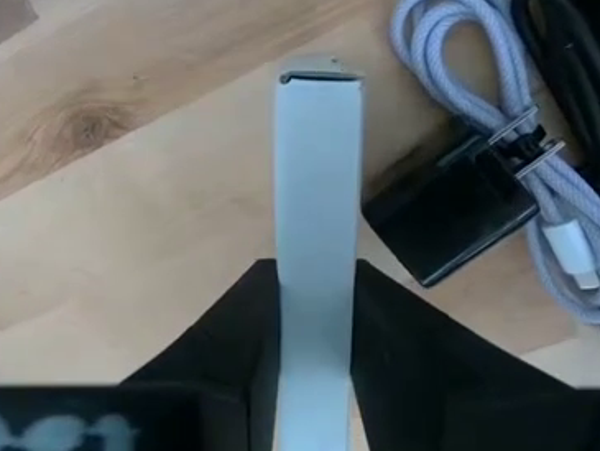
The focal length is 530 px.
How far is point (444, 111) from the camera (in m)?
0.167
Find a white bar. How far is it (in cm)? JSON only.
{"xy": [318, 97], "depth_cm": 8.2}
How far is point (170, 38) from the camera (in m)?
0.165
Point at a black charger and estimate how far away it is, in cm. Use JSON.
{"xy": [459, 203], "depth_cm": 14.3}
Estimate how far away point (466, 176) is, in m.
0.141
